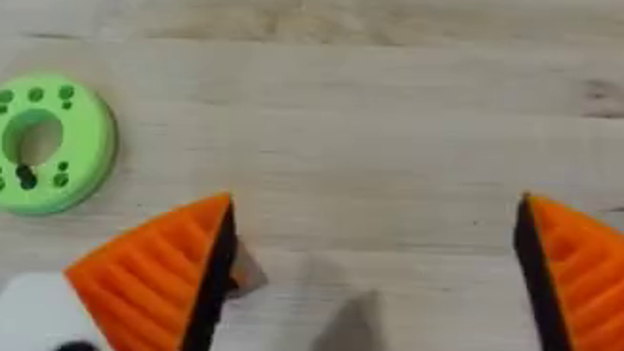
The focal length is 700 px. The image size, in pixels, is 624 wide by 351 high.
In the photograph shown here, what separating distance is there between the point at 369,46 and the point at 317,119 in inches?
2.40

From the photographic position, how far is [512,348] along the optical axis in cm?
39.3

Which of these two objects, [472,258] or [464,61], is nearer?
[472,258]

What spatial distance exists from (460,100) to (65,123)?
24.6 centimetres

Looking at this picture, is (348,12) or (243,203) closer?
(243,203)

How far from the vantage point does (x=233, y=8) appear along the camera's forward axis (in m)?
0.48

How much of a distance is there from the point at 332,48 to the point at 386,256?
14.3 cm

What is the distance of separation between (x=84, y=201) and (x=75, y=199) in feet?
0.04

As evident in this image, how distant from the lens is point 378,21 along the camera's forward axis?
464mm

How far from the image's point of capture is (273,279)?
1.370ft

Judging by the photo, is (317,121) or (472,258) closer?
(472,258)

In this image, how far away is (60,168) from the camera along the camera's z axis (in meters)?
0.43

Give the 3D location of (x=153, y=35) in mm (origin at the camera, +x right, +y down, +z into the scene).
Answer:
(-105, -94, 475)

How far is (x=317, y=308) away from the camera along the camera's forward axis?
41.0 cm

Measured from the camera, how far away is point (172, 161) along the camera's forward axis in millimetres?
446

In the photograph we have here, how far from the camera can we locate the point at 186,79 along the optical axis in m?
0.46

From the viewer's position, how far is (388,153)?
0.43 meters

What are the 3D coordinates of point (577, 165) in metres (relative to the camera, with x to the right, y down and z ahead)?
(0.164, -0.006, 0.423)

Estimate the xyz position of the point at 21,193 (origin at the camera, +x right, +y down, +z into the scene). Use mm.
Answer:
(-171, 11, 426)

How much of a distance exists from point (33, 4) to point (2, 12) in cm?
2.1

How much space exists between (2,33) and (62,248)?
159 millimetres
